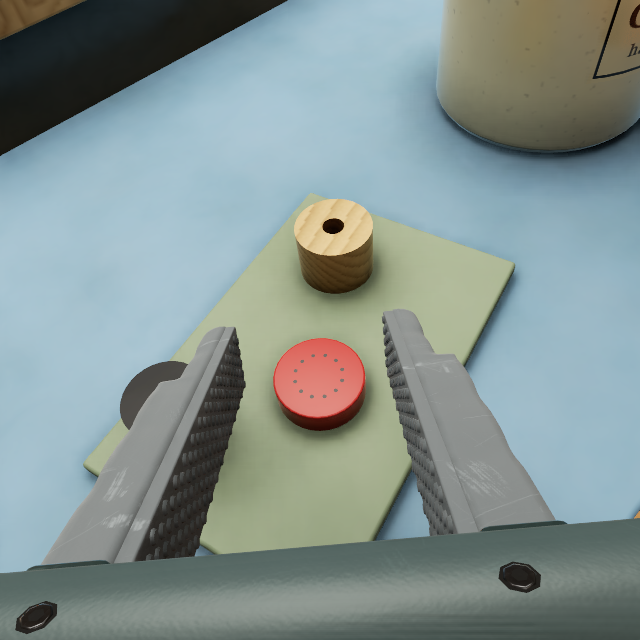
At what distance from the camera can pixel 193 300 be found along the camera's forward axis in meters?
0.318

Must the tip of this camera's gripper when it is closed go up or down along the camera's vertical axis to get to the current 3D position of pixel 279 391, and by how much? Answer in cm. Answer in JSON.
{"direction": "down", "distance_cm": 2.1}

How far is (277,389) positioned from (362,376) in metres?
0.039

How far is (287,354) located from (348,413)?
0.132 feet

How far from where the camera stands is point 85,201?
0.375m

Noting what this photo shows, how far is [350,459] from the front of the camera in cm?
24.7

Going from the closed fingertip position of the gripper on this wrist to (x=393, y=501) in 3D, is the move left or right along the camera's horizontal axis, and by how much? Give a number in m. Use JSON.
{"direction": "right", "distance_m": 0.033}

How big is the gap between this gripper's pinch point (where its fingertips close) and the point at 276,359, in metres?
0.075

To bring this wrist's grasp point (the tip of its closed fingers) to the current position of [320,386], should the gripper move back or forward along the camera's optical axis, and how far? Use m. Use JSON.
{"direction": "forward", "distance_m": 0.047}

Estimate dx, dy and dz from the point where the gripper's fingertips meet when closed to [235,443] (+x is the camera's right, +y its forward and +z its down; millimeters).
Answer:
(-35, 48, 45)

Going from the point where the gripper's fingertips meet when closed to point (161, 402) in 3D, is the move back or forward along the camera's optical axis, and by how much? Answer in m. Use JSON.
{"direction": "back", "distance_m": 0.059}

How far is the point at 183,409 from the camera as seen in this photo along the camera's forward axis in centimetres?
14.3

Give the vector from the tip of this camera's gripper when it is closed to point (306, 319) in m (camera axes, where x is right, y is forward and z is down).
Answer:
(-0.004, 0.085, -0.011)

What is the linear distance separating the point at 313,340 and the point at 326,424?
0.135 ft

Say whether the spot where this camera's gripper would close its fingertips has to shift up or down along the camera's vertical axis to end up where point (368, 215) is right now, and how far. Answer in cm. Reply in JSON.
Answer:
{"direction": "up", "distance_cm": 6.4}

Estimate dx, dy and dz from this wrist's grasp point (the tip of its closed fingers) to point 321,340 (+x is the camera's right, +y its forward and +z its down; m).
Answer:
(0.003, 0.061, -0.001)

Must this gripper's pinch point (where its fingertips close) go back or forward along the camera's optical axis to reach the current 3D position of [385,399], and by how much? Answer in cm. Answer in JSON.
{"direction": "forward", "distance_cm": 5.5}

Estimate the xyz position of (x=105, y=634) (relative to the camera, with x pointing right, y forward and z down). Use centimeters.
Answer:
(-2.5, 6.6, 3.6)

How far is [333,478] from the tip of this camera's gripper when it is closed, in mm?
67

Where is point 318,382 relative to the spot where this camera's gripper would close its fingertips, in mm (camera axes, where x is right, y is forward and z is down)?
(2, 48, 18)
